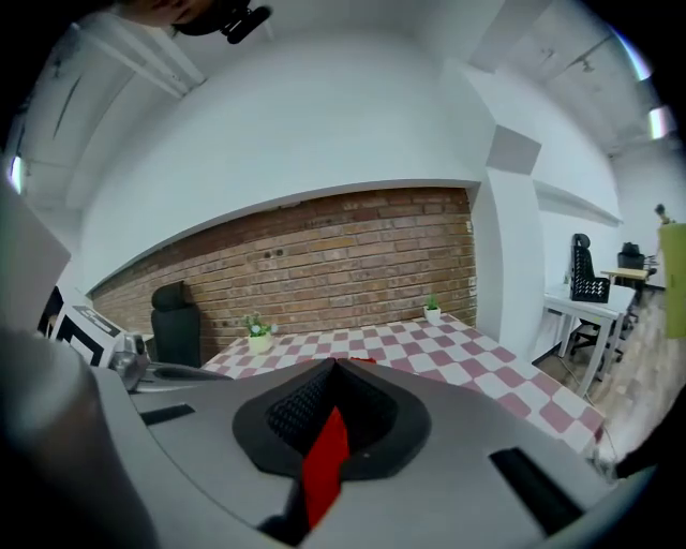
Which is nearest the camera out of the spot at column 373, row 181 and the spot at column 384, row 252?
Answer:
the spot at column 373, row 181
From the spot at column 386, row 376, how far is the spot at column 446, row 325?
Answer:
approx. 75.9 cm
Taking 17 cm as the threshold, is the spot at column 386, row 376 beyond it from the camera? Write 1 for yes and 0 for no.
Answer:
0
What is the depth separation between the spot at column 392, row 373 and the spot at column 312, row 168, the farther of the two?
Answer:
approx. 52.7 cm
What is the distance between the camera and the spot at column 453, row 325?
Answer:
approx. 63.6 cm
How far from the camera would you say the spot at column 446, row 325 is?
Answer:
approx. 65.6 cm
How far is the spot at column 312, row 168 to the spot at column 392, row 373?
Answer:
approx. 76.5 cm
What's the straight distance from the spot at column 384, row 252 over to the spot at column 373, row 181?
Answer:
approx. 33.4 cm
